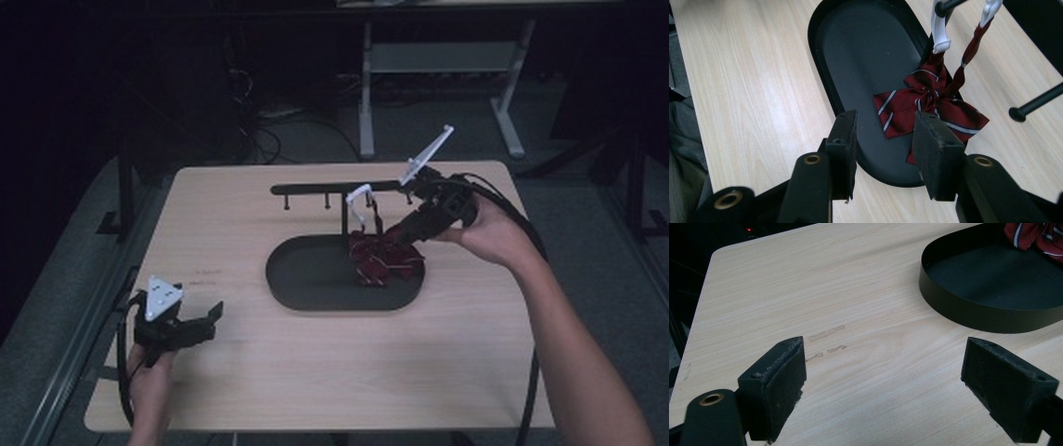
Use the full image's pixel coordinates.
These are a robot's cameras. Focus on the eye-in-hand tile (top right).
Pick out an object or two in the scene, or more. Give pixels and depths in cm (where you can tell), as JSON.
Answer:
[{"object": "bow tie", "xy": [929, 109]}, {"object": "glossy white plastic clip", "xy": [940, 28], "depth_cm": 16.4}, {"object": "black tray", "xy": [855, 61], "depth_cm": 30.4}]

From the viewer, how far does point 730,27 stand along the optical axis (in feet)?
1.104

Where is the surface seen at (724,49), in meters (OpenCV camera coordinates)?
(-0.231, -0.101, 0.327)

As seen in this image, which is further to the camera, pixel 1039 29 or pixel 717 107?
pixel 717 107

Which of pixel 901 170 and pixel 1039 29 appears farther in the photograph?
pixel 901 170

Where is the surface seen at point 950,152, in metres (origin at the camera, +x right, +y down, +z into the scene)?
(0.029, 0.014, 0.070)

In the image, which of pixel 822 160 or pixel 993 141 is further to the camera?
pixel 993 141

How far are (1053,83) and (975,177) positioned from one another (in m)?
0.320

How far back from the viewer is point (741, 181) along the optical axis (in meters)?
0.277

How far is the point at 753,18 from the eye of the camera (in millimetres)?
338

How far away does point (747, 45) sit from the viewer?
0.326 metres

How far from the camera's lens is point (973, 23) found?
1.006ft

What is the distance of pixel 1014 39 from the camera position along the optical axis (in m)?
0.297

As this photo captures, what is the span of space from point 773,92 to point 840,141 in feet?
0.874

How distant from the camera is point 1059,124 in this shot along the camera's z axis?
0.266 m

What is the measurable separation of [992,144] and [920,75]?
132mm

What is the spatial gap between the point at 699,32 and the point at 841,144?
0.407 m

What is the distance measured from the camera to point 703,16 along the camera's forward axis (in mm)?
345
